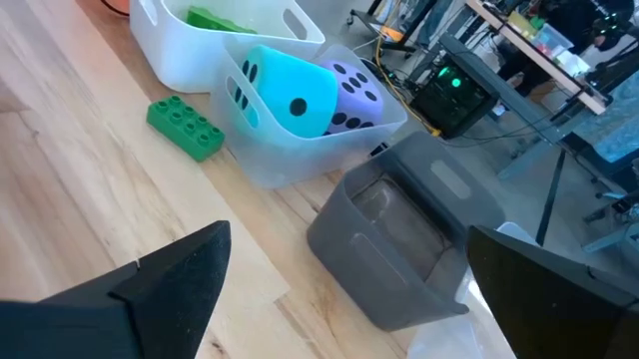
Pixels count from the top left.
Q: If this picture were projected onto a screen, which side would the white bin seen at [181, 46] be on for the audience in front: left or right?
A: left
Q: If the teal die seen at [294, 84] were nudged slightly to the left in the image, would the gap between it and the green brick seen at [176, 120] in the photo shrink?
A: yes
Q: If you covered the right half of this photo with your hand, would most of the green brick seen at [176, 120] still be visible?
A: yes
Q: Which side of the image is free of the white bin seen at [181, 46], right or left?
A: right
